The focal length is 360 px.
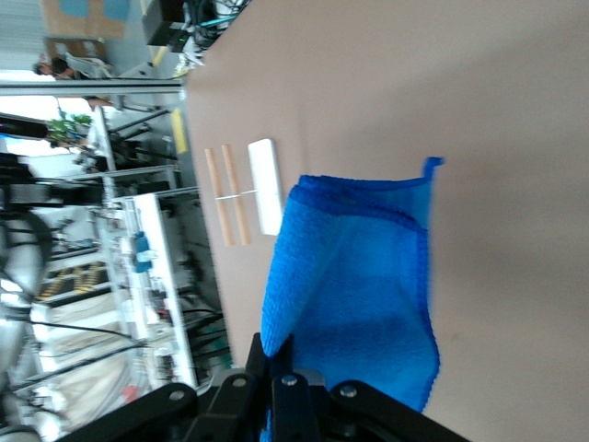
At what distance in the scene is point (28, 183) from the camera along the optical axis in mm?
405

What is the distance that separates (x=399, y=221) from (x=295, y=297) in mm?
56

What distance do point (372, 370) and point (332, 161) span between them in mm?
569

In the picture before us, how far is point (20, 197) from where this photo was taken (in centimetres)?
39.1

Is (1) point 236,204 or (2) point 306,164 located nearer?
(2) point 306,164

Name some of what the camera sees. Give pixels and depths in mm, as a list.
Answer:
- towel [354, 295]: 153 mm

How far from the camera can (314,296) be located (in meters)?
0.15

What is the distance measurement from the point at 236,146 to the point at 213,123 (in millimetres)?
180

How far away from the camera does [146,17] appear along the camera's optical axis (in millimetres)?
1107

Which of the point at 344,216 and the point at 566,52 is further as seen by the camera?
the point at 566,52

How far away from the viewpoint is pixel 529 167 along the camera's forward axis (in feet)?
1.31

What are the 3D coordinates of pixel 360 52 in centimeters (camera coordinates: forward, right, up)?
(57.6, 10.3, 27.6)

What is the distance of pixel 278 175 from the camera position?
86.4cm

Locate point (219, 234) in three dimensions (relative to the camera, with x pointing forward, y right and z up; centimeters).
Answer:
(125.3, -27.2, -4.2)

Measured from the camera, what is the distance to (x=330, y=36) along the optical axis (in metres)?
0.62

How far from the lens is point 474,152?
0.45m

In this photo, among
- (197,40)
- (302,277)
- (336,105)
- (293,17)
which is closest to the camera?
(302,277)

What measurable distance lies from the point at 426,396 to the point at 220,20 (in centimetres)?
101.4
